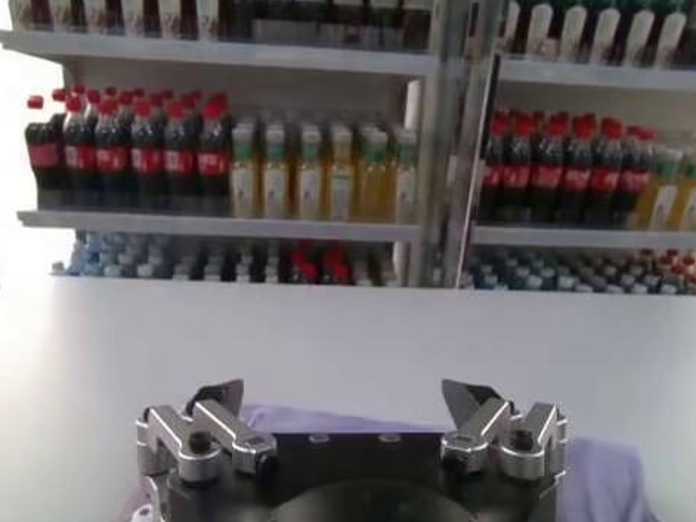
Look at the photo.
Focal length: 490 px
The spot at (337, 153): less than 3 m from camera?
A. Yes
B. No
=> A
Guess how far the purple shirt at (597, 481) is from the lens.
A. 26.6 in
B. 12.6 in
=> B
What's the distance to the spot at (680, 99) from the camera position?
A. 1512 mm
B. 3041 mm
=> A
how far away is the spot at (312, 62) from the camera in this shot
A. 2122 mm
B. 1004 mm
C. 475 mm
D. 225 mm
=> B
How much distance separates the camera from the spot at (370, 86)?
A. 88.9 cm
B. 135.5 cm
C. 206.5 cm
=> B
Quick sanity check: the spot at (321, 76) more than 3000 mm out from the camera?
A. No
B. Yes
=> A
